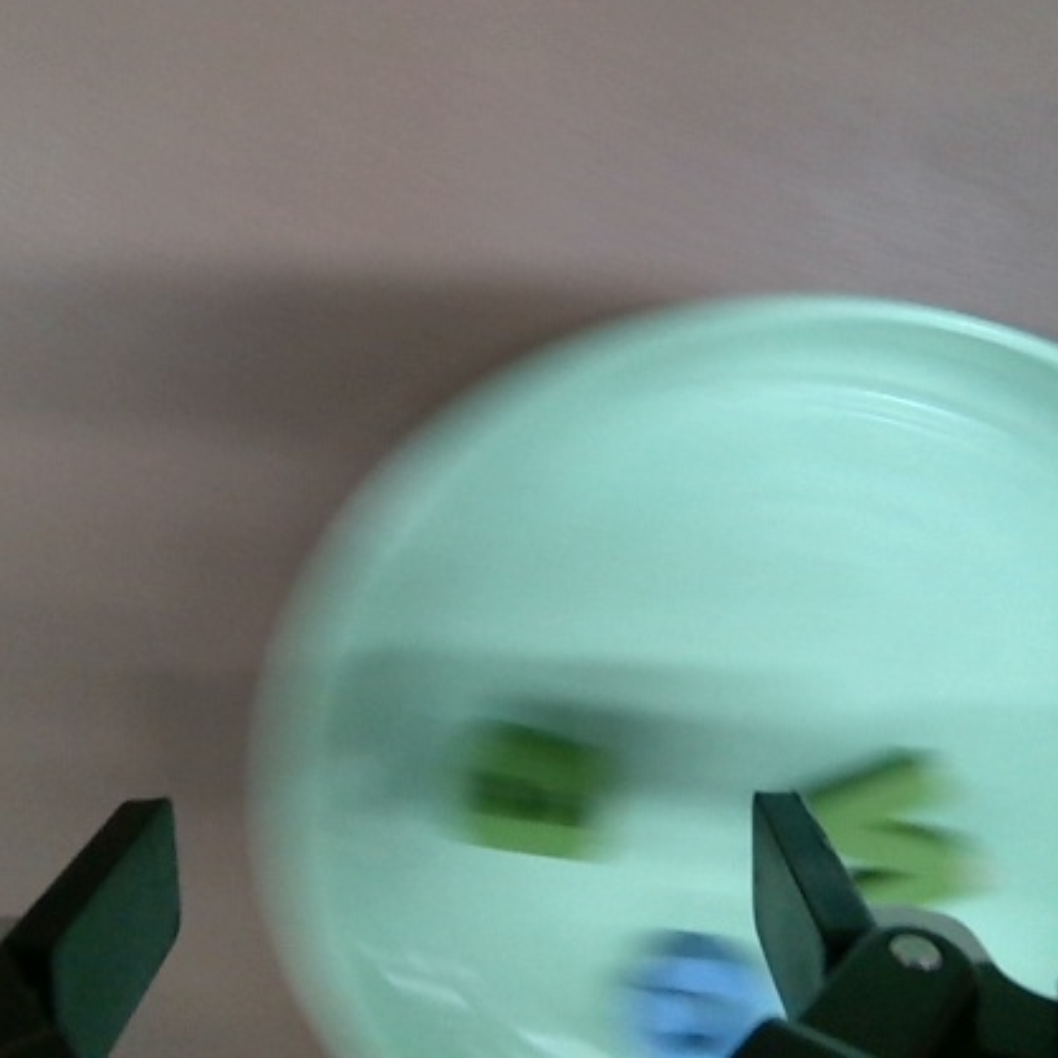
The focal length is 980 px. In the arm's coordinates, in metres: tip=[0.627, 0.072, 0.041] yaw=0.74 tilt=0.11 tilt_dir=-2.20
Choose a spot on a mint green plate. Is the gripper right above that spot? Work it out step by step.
Mint green plate: at (743, 546)
Where the gripper would land: (495, 712)
Offset right in the picture: about 0.051 m
Offset up in the picture: about 0.035 m
Picture right, in the arm's axes = (cos(yaw), sin(yaw)) = (cos(0.74), sin(0.74)) = (0.738, 0.674)
Picture up, in the arm's axes = (-sin(yaw), cos(yaw)) = (-0.674, 0.738)
Move = offset right * picture right + offset up * picture up = 0.051 * (0.738, 0.674) + 0.035 * (-0.674, 0.738) = (0.014, 0.060) m
Target = tip + move = (0.627, 0.072) + (0.014, 0.060) = (0.641, 0.132) m
Length of the move = sqrt(0.014^2 + 0.060^2) = 0.062 m
Lined up (within 0.02 m)? 0.062 >= 0.02, so no
